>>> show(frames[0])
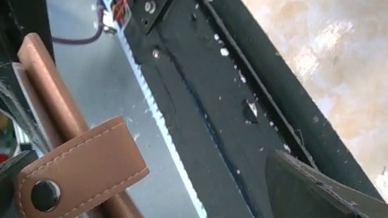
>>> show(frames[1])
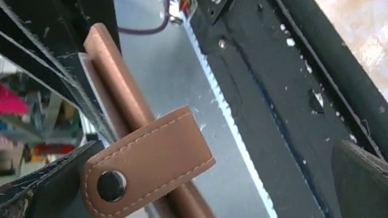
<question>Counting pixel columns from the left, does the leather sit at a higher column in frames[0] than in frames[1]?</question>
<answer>no</answer>
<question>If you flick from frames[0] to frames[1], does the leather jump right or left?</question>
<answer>right</answer>
